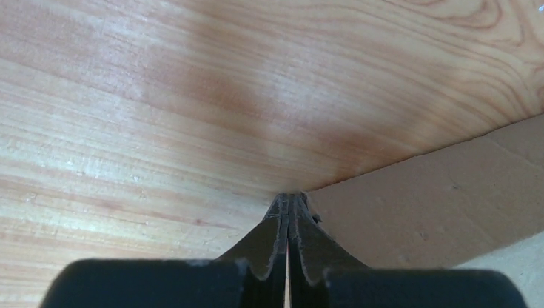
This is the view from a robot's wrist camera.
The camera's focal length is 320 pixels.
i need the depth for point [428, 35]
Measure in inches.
4.9
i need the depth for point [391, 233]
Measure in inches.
4.6
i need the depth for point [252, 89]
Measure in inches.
4.9
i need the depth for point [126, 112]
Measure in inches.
4.7
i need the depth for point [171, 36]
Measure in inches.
4.3
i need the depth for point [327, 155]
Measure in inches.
5.7
